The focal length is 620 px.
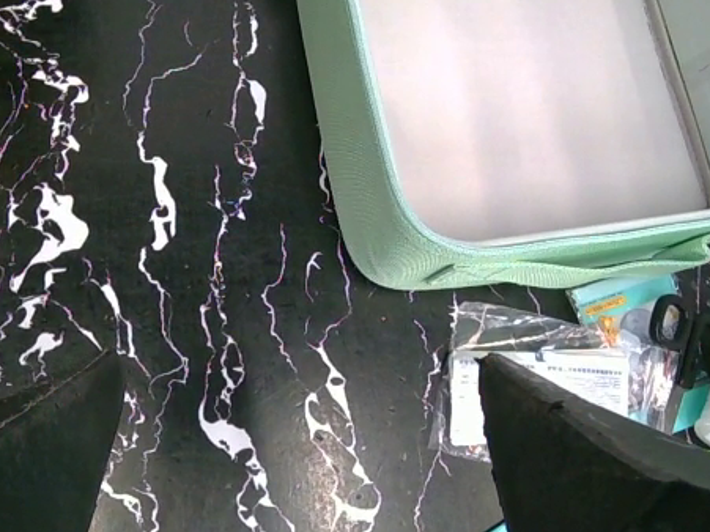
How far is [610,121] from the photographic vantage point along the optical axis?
15.87 inches

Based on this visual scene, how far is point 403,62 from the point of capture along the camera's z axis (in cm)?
37.4

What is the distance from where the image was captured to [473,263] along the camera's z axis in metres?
0.285

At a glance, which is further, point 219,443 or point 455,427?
point 455,427

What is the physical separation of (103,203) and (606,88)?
0.318m

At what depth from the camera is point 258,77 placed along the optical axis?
356 millimetres

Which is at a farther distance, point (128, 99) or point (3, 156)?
point (128, 99)

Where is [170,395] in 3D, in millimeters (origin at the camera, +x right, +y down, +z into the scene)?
(-94, 66, 303)

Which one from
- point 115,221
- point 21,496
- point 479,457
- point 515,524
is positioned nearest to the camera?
point 21,496

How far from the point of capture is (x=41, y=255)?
30.2 cm

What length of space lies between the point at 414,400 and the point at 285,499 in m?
0.087

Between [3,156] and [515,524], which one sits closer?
[515,524]

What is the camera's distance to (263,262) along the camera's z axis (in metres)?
0.332

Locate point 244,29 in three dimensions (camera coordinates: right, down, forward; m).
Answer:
(-0.065, -0.140, 0.361)

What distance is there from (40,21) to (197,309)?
18.5 centimetres

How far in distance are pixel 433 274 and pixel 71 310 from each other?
0.183 m

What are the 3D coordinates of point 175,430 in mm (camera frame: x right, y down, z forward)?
(-90, 83, 300)

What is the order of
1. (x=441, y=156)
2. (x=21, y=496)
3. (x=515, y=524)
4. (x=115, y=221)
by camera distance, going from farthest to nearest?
(x=441, y=156)
(x=115, y=221)
(x=515, y=524)
(x=21, y=496)

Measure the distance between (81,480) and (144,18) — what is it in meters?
0.302

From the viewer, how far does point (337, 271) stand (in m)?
0.341

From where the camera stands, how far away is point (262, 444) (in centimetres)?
30.9

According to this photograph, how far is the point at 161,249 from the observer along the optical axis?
31.9 cm

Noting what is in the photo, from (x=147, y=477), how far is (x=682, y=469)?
10.50 inches
